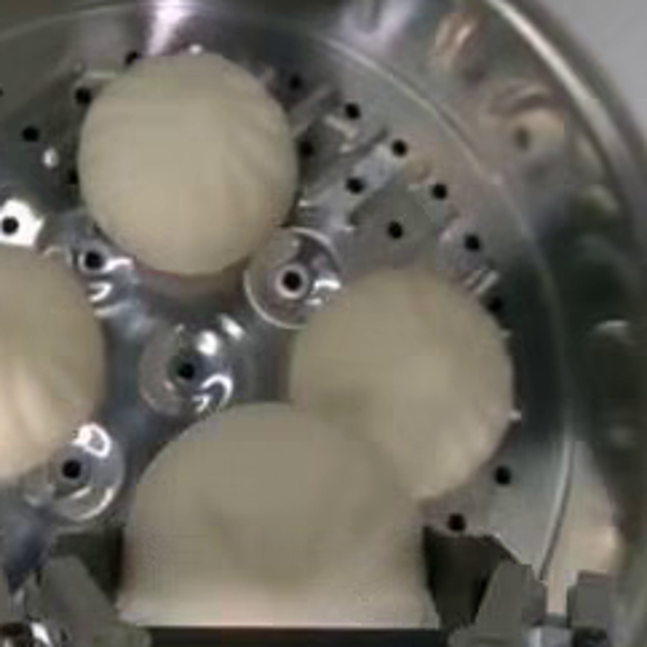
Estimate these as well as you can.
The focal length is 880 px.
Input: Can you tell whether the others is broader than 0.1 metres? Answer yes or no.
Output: No.
